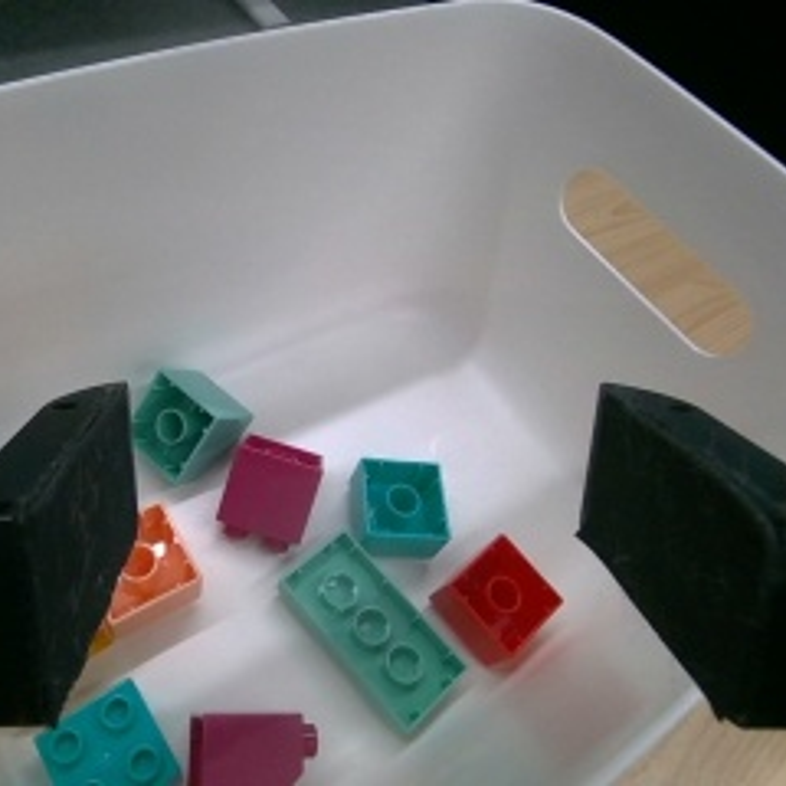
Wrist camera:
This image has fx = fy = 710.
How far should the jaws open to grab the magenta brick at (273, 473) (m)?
0.030 m wide.

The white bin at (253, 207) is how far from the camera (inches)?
9.6 in.

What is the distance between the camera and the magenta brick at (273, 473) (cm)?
25.2 cm or so.

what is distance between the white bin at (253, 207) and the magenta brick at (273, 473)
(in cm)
I get 9.3 cm.

